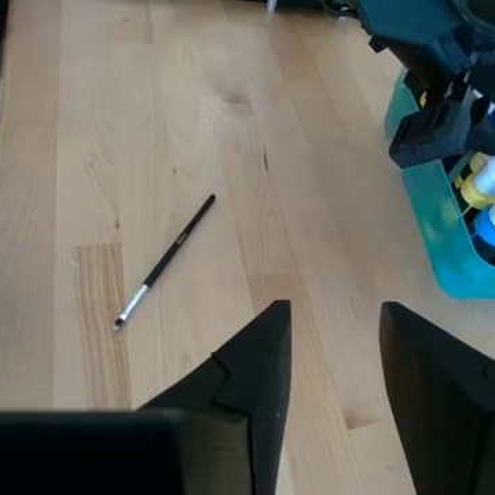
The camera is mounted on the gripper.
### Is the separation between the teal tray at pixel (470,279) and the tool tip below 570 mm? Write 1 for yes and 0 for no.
1

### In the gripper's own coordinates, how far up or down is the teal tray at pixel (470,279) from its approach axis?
down: 104 mm

